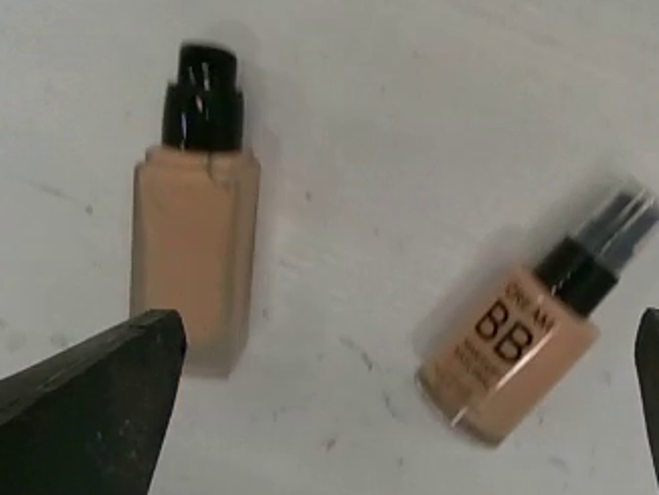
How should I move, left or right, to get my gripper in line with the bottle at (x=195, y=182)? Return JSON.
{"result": "left"}
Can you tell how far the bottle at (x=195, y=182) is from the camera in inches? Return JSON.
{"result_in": 8.8}
